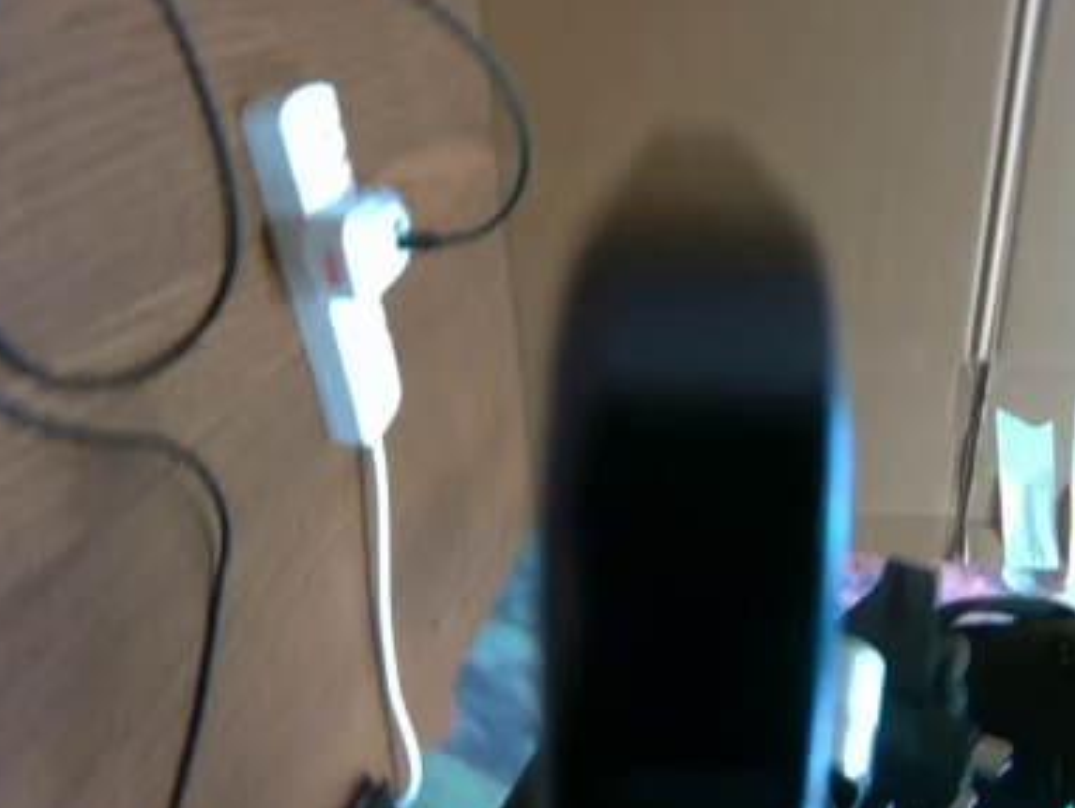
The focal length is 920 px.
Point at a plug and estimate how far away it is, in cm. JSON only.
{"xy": [339, 223], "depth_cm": 46.2}
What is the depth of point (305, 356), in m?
0.519
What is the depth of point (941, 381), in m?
0.831
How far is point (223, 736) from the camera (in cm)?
46.0
